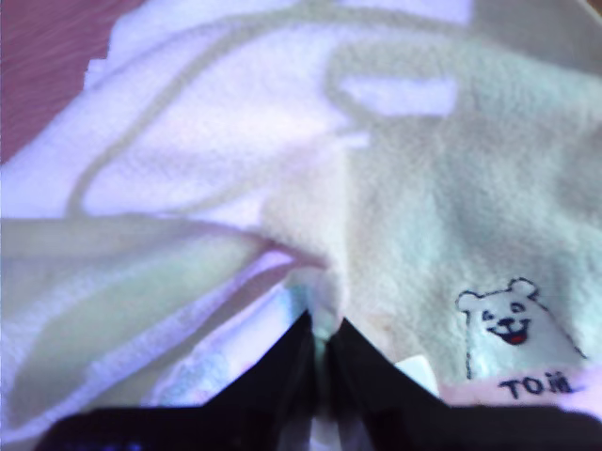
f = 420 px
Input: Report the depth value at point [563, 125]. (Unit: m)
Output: From the lens, point [563, 125] is about 0.116 meters away.
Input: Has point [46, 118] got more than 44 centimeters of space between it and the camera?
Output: No.
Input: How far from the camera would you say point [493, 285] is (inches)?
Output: In camera coordinates, point [493, 285] has a depth of 4.9 inches.
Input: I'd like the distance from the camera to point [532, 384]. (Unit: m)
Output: Point [532, 384] appears at a camera distance of 0.121 meters.
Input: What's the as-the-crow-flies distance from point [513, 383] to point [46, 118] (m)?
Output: The direct distance between point [513, 383] and point [46, 118] works out to 0.209 meters.
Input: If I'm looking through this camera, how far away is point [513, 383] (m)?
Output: Looking through the camera, point [513, 383] is about 0.123 meters away.
